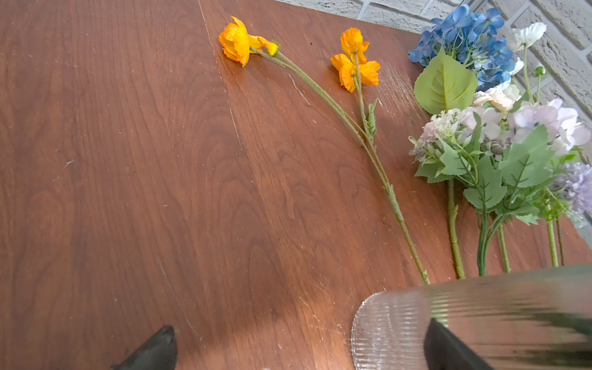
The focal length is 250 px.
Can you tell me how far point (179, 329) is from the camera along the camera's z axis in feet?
0.579

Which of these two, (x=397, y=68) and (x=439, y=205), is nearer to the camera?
(x=439, y=205)

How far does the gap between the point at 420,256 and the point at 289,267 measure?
6.38 inches

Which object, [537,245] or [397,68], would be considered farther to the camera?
[397,68]

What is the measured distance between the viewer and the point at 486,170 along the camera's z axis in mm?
304

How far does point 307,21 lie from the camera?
42.1cm

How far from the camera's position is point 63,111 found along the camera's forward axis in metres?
0.218

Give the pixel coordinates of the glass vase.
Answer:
[385,341]

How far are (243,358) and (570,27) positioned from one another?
73.8cm

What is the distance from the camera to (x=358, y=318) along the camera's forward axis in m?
0.218

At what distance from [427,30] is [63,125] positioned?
544 millimetres

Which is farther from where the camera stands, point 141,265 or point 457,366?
point 141,265

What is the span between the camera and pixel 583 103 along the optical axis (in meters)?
0.463

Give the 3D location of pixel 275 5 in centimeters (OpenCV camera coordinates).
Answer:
(-3.2, -26.7, 40.7)

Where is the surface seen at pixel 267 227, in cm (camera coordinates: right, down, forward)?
(-2.6, 3.7, 23.5)

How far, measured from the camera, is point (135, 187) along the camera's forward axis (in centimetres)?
21.0

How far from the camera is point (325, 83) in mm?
370

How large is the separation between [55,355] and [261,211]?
15.7cm
